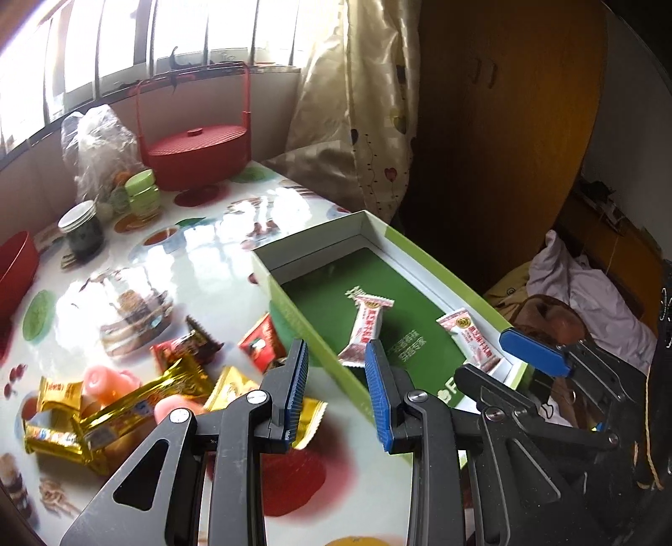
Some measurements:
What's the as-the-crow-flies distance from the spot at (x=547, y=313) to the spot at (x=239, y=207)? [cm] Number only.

84.3

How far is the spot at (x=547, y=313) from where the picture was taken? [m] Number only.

0.583

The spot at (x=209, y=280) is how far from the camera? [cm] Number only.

24.3

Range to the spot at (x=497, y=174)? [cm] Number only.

67.1

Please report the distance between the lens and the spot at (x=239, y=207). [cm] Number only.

34.3

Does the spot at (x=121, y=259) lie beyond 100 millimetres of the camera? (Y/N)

Y

